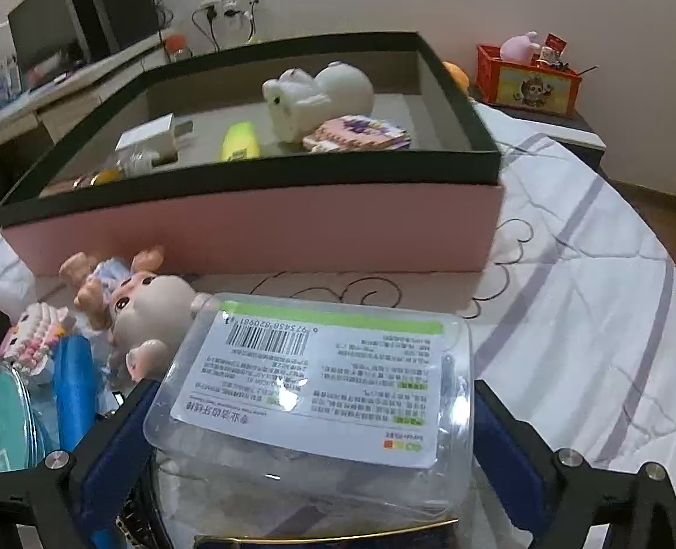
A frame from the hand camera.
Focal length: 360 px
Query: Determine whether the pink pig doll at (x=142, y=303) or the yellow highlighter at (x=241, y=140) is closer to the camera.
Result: pink pig doll
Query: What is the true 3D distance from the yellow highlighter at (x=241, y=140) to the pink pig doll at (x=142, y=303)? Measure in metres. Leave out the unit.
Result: 0.138
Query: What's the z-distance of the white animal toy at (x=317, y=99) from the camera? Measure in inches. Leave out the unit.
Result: 7.8
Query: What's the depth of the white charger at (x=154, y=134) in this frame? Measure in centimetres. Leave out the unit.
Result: 24.0
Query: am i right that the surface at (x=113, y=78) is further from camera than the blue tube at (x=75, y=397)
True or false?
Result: true
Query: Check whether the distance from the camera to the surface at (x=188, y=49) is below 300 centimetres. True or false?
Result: true
